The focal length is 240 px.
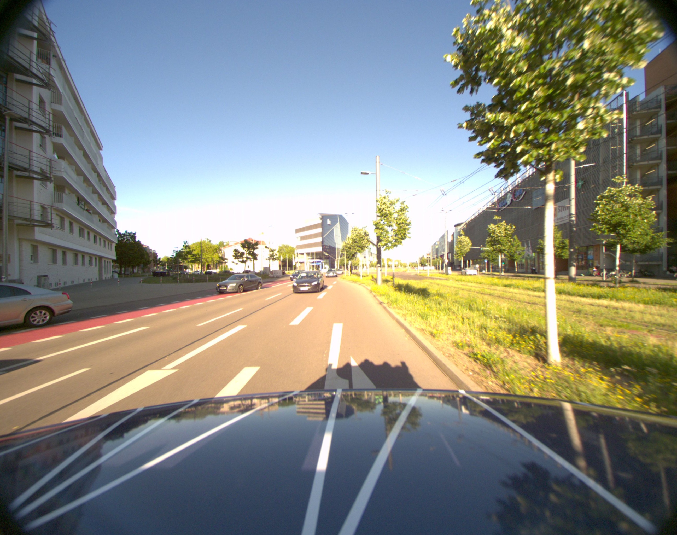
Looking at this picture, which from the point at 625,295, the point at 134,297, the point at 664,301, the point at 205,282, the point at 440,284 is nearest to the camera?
the point at 664,301

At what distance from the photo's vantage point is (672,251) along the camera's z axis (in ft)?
98.4

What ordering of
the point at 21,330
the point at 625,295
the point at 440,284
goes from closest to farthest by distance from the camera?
the point at 21,330 → the point at 625,295 → the point at 440,284

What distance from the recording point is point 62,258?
75.0 feet

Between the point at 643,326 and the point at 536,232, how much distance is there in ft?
183

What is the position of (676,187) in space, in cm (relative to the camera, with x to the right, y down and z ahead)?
(4182, -1029, 2954)

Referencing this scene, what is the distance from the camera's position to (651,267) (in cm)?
3026

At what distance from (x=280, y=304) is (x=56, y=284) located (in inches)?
960

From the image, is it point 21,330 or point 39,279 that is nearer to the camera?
point 21,330

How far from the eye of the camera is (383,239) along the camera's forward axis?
573 inches

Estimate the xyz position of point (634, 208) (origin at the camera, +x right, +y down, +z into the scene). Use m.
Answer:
(15.74, -3.32, 12.71)

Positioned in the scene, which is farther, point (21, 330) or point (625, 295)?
point (625, 295)

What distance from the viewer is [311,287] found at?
49.7 feet

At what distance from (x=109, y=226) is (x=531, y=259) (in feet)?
262

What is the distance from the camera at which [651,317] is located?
794 centimetres

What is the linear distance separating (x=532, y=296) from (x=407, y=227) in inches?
310

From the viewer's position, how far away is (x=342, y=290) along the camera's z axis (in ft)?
58.1

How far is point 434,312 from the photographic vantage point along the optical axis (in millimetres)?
8011

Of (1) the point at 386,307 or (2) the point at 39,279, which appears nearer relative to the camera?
(1) the point at 386,307

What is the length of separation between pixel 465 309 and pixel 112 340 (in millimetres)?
10380

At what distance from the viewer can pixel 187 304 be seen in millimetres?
12832

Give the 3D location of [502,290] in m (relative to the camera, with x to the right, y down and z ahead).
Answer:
(11.12, 1.39, 16.28)

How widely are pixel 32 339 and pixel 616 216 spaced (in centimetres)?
2519
